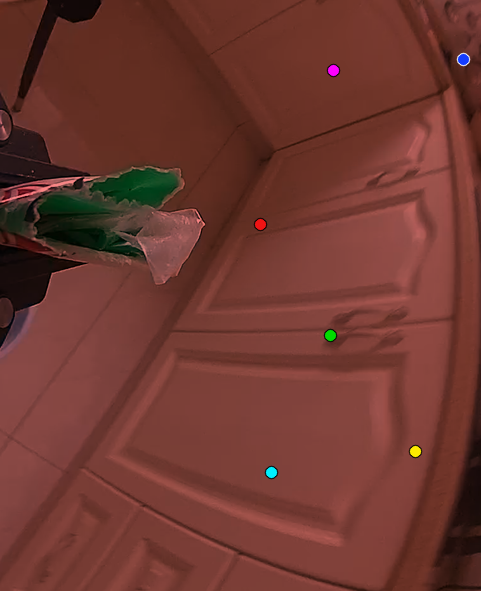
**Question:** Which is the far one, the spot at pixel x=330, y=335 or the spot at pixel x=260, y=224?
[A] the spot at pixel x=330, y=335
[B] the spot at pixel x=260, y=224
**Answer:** [B]

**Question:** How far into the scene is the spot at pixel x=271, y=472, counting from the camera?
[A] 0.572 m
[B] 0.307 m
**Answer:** [A]

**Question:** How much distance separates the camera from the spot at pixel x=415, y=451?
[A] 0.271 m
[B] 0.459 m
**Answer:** [B]

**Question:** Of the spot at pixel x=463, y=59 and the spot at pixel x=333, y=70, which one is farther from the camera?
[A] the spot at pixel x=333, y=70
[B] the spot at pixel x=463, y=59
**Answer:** [B]

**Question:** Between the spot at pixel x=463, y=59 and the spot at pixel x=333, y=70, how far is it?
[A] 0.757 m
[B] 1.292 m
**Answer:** [A]

